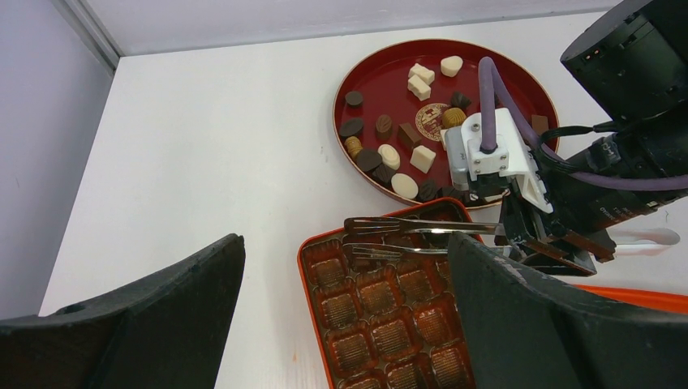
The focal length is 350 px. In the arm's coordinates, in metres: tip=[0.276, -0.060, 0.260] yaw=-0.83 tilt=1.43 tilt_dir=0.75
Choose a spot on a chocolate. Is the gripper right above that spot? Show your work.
Chocolate: at (383, 125)
Where the gripper would land: (356, 336)
Offset right in the picture ≈ 0.041 m
Offset up in the picture ≈ 0.267 m
Picture right, in the arm's axes = (cos(yaw), sin(yaw)) = (cos(-0.83), sin(-0.83)) = (0.675, -0.738)
Picture up, in the arm's axes = (-sin(yaw), cos(yaw)) = (0.738, 0.675)
Move = offset right · picture right + offset up · picture up = 0.041 · (0.675, -0.738) + 0.267 · (0.738, 0.675) = (0.225, 0.150) m
New position = tip + move = (0.276, -0.060) + (0.225, 0.150) = (0.501, 0.090) m
Distance to move = √(0.225² + 0.150²) = 0.270 m
Lined up (within 0.02 m)? 0.270 ≥ 0.02, so no
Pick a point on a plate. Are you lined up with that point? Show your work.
Plate: at (378, 77)
Where the gripper would land: (356, 336)
Offset right in the picture ≈ 0.040 m
Offset up in the picture ≈ 0.371 m
Picture right, in the arm's axes = (cos(yaw), sin(yaw)) = (cos(-0.83), sin(-0.83)) = (0.675, -0.738)
Picture up, in the arm's axes = (-sin(yaw), cos(yaw)) = (0.738, 0.675)
Move = offset right · picture right + offset up · picture up = 0.040 · (0.675, -0.738) + 0.371 · (0.738, 0.675) = (0.301, 0.221) m
New position = tip + move = (0.276, -0.060) + (0.301, 0.221) = (0.577, 0.161) m
Distance to move = √(0.301² + 0.221²) = 0.373 m
Lined up (within 0.02 m)? 0.373 ≥ 0.02, so no
